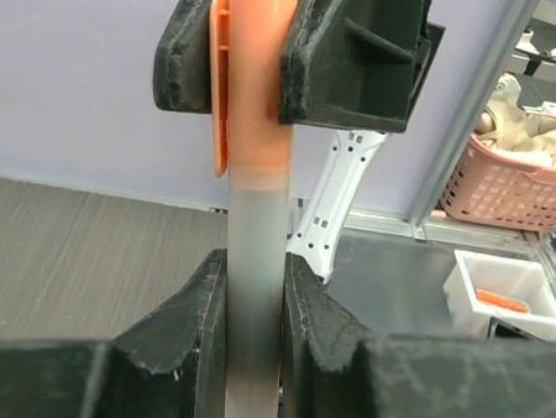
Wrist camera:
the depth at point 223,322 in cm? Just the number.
10.6
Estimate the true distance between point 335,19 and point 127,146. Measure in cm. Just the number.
79.0
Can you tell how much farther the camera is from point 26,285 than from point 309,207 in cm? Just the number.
9.9
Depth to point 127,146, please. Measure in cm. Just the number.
84.1
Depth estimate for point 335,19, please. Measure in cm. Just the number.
10.3
